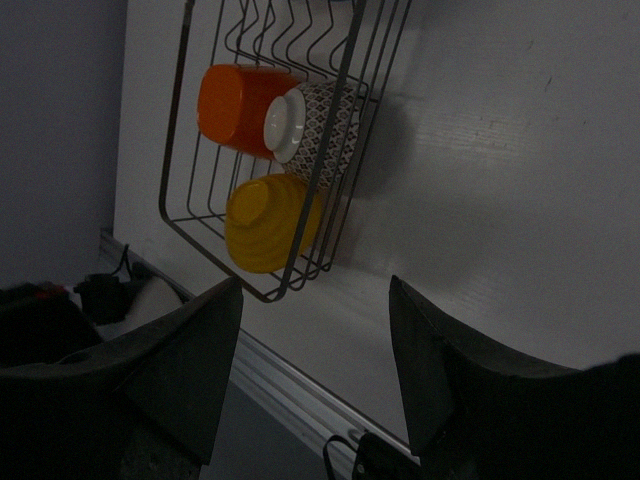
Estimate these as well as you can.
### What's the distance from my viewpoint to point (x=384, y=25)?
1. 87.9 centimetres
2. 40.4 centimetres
2

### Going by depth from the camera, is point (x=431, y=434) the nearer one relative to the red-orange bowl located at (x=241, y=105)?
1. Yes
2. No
1

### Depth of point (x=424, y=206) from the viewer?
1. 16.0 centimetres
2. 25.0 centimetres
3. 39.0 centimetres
3

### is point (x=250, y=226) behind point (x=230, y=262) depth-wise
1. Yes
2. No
2

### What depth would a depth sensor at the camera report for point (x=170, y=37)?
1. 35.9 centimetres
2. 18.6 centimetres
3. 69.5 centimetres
3

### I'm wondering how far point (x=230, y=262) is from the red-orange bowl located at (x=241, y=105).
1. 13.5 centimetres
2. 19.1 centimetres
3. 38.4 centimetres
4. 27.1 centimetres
4

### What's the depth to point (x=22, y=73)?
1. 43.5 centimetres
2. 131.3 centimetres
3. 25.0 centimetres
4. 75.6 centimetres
4

